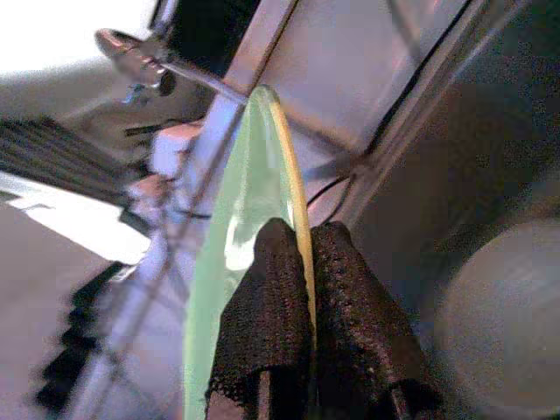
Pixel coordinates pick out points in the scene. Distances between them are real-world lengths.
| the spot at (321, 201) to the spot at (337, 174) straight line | 2.2 in |
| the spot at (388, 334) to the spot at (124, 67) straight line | 11.4 in |
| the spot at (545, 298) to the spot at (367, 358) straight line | 14.8 in |
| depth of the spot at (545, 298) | 13.3 in |
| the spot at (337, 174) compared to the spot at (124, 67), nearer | the spot at (124, 67) |
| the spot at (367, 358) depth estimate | 2.3 in |
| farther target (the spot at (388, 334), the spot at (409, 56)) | the spot at (409, 56) |
